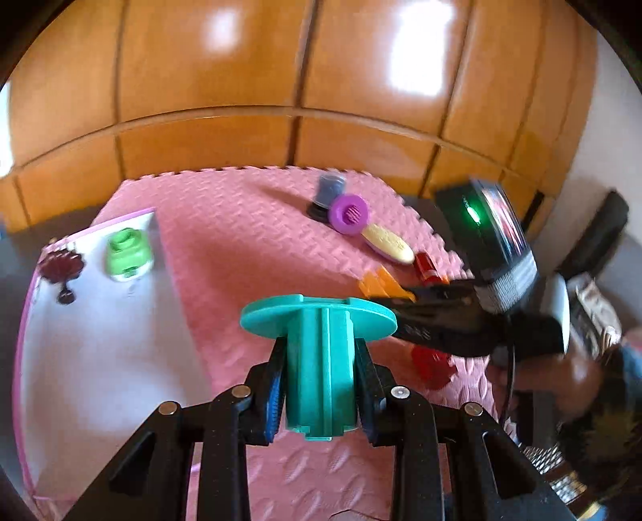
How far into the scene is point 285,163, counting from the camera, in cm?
roughly 49.3 cm
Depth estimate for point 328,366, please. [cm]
roughly 9.0 cm
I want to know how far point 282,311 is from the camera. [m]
roughly 0.105 m
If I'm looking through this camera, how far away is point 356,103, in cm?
roughly 42.6 cm
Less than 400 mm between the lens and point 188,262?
yes
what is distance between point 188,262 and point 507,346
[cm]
roughly 29.1 cm
